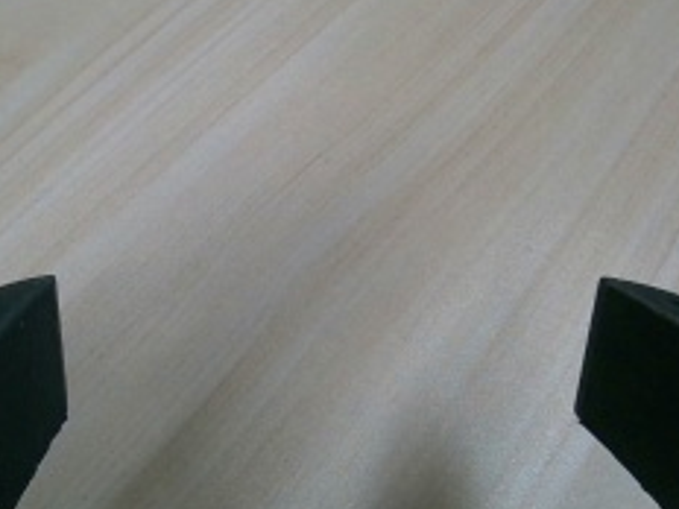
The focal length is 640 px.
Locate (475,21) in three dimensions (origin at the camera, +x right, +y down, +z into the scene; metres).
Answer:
(0.038, -0.066, 0.186)

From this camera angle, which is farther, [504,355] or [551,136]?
[551,136]

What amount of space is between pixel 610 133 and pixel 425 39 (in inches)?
2.14

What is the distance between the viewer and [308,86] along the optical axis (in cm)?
16.6

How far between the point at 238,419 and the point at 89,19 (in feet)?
0.38

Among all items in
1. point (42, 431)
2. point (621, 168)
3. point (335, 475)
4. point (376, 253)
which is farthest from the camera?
point (621, 168)

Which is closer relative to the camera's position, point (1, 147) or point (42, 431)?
point (42, 431)

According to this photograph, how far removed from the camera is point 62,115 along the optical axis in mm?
149

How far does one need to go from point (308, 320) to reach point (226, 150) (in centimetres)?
4.7

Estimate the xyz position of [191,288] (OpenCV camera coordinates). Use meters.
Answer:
(-0.032, 0.007, 0.135)

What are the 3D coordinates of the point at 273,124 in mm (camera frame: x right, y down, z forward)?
(-17, -32, 158)

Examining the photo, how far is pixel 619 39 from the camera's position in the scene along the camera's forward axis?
0.626ft

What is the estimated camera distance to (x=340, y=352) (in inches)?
5.27

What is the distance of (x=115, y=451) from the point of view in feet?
0.38

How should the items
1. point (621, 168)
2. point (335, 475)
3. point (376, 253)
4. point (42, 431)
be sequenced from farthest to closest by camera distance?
point (621, 168) > point (376, 253) > point (335, 475) > point (42, 431)

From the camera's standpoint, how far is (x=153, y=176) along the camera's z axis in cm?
14.6

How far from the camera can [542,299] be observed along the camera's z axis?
0.15 metres

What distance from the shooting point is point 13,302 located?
78 mm

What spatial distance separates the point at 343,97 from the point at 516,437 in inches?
3.58

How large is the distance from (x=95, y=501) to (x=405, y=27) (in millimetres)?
143

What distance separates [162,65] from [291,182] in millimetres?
48

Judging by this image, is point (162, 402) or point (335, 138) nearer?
point (162, 402)

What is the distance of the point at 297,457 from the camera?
4.83 inches
